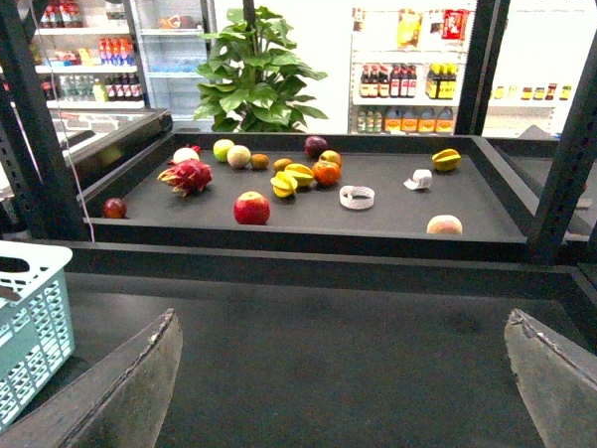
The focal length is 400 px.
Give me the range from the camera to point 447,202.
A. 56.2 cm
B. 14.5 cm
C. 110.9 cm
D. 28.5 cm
C. 110.9 cm
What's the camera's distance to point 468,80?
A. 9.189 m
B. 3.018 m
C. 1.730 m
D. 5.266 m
C. 1.730 m
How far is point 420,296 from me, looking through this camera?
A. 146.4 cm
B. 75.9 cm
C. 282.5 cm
B. 75.9 cm
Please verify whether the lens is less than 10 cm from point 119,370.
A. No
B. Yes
B. Yes
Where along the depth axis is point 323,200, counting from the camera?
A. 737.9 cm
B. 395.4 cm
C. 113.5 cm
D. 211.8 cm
C. 113.5 cm
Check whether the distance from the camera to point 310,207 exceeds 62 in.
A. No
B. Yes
A. No
